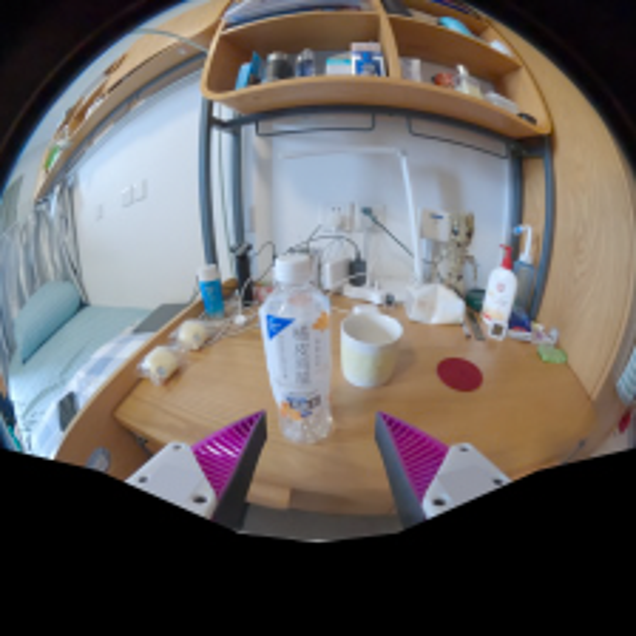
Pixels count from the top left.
Which side edge of the image, right or left, would the round red coaster at (458, 373) reach first if pushed sideways along the shortest route out?
right

For someone behind the camera facing the same way, is the round red coaster at (458, 373) on their right-hand side?
yes

